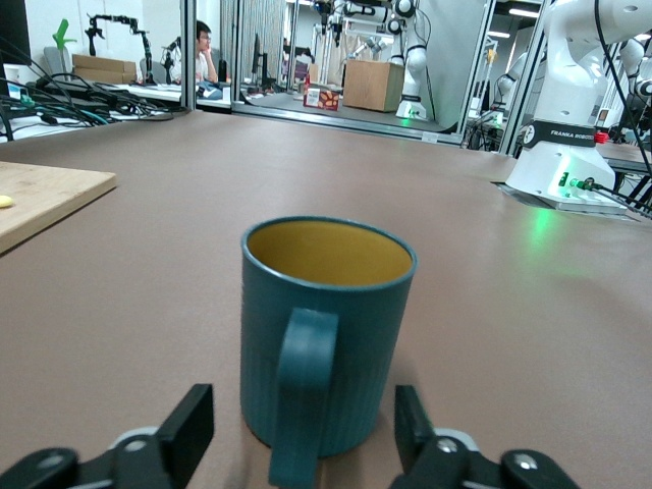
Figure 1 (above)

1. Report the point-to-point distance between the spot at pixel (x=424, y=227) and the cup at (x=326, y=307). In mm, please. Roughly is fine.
~410 mm
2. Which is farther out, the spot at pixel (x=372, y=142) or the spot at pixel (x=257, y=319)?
the spot at pixel (x=372, y=142)
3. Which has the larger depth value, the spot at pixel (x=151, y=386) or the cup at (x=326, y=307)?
the spot at pixel (x=151, y=386)
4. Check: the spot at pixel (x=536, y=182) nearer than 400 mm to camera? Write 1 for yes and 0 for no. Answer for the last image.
0
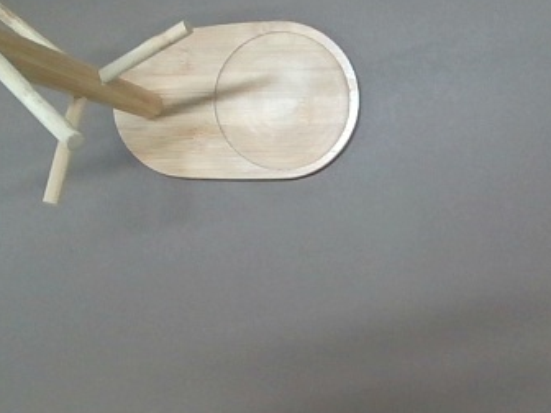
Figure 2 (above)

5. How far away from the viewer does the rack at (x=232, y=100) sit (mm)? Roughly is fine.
~577 mm
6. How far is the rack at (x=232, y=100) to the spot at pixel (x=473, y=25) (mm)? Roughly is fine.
~219 mm
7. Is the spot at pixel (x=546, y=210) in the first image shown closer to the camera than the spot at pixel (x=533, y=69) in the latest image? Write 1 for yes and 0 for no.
0
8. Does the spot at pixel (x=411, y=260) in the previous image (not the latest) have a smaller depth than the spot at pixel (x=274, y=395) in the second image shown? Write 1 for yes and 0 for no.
1
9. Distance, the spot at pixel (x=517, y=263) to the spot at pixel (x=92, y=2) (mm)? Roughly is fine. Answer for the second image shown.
~442 mm
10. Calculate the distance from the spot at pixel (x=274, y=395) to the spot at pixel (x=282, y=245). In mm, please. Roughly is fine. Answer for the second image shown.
~141 mm
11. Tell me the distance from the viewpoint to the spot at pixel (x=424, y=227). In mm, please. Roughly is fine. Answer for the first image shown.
~531 mm
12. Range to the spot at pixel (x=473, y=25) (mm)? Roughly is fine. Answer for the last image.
~542 mm
